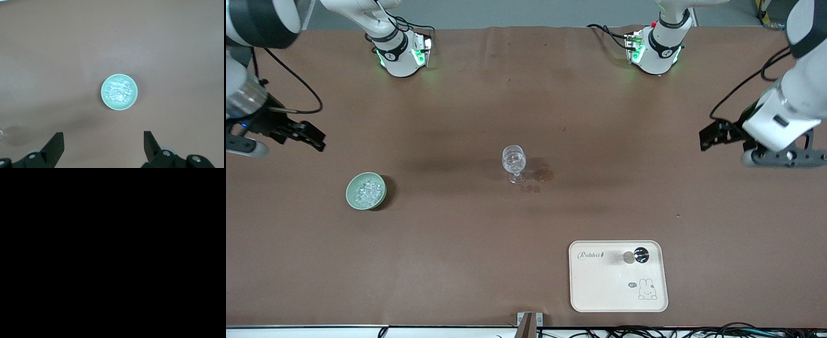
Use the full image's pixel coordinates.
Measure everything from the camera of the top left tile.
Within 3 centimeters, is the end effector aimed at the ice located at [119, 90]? no
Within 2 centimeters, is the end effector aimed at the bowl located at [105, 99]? no
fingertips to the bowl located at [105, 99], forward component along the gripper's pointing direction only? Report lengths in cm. 35.4 centimeters forward.
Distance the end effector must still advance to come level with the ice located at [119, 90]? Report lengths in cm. I'd say 36.9 centimeters.
